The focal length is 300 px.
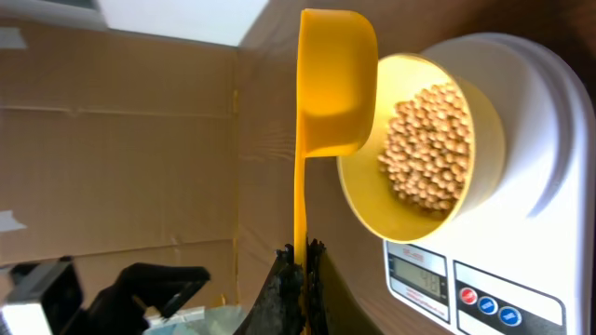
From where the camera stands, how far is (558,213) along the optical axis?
16.1 cm

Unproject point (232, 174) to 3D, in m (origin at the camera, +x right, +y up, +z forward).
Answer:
(-0.197, -0.027, 0.949)

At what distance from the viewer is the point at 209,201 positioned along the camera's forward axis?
3.029ft

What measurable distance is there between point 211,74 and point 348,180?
78.6 cm

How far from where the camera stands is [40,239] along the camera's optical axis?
0.757 meters

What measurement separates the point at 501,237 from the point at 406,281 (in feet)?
0.352

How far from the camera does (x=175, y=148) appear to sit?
2.877ft

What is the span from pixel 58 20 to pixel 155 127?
33.8cm

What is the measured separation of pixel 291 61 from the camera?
547mm

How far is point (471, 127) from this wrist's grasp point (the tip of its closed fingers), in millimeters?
110

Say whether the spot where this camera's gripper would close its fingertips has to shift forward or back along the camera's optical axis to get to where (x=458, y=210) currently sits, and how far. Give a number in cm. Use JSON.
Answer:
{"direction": "forward", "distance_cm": 5.7}

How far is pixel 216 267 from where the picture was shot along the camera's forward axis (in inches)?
37.11

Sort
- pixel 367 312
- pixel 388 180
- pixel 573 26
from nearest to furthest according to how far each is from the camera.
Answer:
pixel 573 26, pixel 388 180, pixel 367 312

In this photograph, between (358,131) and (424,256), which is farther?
(424,256)

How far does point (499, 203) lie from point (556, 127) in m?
0.049

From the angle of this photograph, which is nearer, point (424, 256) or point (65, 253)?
point (424, 256)

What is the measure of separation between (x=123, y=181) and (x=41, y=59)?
0.356m

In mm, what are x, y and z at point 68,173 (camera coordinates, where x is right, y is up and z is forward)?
(-585, -20, 773)

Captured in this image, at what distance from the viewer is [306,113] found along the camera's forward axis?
0.110 meters

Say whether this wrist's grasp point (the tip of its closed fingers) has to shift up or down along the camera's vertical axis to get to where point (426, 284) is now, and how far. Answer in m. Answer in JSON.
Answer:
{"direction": "down", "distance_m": 0.064}

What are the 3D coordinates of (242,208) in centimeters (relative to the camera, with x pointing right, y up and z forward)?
(-15.2, -12.5, 87.9)

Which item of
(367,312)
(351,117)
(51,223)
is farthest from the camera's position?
(51,223)

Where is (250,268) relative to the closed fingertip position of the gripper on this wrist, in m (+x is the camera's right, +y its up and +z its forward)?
(-0.117, -0.238, 0.708)

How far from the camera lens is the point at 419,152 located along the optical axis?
210mm

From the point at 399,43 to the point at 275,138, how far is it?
365 mm

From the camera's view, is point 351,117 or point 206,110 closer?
point 351,117

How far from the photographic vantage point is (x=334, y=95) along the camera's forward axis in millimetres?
109
